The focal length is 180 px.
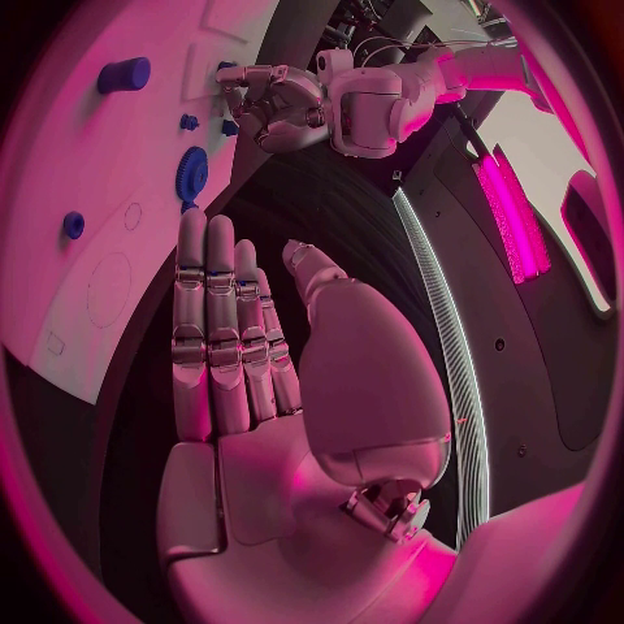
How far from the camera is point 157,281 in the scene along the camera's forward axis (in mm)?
220

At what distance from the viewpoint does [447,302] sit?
121.8 centimetres

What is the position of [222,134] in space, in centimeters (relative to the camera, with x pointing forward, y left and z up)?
(21.1, 13.8, 23.4)

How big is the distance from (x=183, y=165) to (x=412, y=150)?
9.238 ft

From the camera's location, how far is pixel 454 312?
3.753ft

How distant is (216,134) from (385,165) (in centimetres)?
268.2

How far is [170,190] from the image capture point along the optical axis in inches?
6.30

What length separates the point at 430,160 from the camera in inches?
61.97

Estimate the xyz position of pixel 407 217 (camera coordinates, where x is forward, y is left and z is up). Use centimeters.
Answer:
(192.1, -129.9, 98.0)

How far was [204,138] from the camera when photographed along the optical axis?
17.5 cm

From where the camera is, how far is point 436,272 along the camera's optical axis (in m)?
1.385

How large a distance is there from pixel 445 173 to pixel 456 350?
1558 mm

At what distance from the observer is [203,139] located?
17.3 centimetres

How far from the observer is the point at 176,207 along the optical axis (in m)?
0.186

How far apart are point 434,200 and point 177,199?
7.384ft

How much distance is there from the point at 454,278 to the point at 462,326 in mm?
360

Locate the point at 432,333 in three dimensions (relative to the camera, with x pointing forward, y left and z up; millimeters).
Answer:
(1197, -1009, -136)

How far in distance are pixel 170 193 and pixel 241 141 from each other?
23.1 cm
